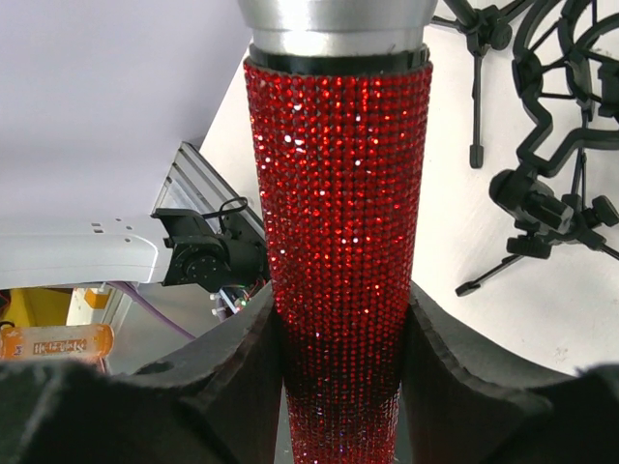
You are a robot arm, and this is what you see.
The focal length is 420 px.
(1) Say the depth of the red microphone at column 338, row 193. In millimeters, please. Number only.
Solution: 86
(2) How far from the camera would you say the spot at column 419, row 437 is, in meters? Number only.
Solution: 0.097
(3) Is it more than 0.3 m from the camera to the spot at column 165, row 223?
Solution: Yes
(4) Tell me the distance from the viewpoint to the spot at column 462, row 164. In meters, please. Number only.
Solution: 0.394
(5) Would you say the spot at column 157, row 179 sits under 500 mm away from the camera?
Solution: No
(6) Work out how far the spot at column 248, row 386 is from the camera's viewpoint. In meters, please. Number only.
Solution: 0.079
